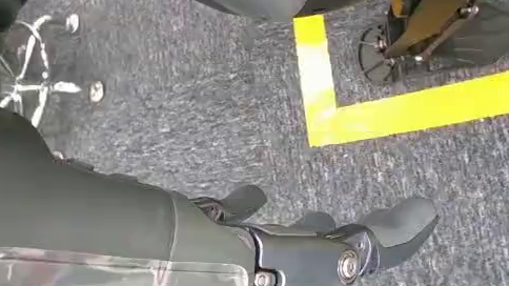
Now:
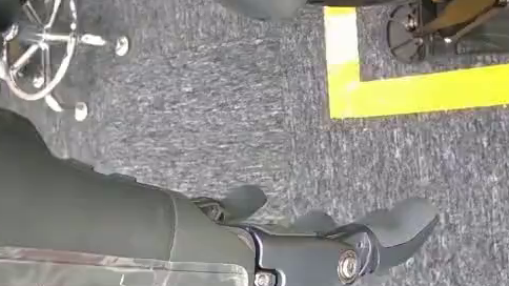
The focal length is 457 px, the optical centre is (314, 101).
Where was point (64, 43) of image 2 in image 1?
[37, 93]
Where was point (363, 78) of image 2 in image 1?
[339, 104]
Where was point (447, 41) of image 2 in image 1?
[418, 59]
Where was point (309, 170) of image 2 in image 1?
[292, 203]
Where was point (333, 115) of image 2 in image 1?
[312, 143]
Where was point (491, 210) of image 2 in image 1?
[479, 228]
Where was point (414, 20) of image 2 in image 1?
[383, 41]
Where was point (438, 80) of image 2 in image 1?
[413, 99]
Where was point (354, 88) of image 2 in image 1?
[331, 115]
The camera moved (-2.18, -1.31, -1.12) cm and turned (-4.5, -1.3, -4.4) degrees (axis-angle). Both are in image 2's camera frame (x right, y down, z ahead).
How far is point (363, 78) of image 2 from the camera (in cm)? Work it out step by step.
Match in image 1: (339, 104)
Lens distortion: small
Corrected for the turn = (339, 104) rotated by (4.5, 1.3, 4.4) degrees = (351, 70)
Shift in x = 351 - 363 = -12 px
Pixels from centre = 351 - 314 = 37 px
Depth = (focal length * move right - pixels from centre * move ahead) / shift = (457 * (-2.18) - 37 * (-1.12)) / (-12) = (-996.26 - (-41.44)) / (-12) = -954.82 / (-12) = 79.6 cm
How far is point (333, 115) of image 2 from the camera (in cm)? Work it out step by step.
Match in image 1: (312, 143)
Lens distortion: small
Corrected for the turn = (312, 143) rotated by (4.5, 1.3, 4.4) degrees = (321, 107)
Shift in x = 321 - 333 = -12 px
Pixels from centre = 321 - 314 = 7 px
Depth = (focal length * move right - pixels from centre * move ahead) / shift = (457 * (-2.18) - 7 * (-1.12)) / (-12) = (-996.26 - (-7.84)) / (-12) = -988.42 / (-12) = 82.4 cm
